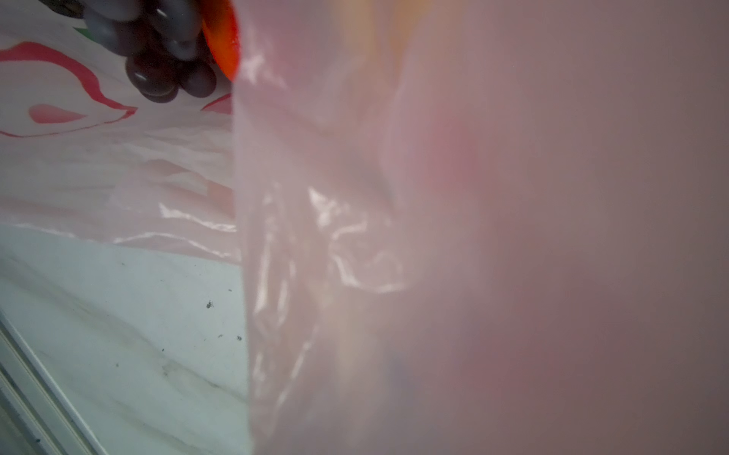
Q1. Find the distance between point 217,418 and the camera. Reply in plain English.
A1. Measured from the camera, point 217,418 is 18.8 centimeters away.

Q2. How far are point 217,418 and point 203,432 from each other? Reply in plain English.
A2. A string stretched from point 217,418 to point 203,432 would measure 1.8 centimeters.

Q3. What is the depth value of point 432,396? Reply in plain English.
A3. The estimated depth of point 432,396 from the camera is 14.4 centimeters.

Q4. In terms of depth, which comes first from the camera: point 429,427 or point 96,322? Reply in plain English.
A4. Of point 429,427 and point 96,322, the one in front from the camera's view is point 429,427.

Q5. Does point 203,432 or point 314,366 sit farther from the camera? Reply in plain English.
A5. Between point 203,432 and point 314,366, the greater distance from the camera belongs to point 203,432.

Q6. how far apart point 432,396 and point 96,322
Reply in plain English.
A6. The direct distance between point 432,396 and point 96,322 works out to 24.5 centimeters.

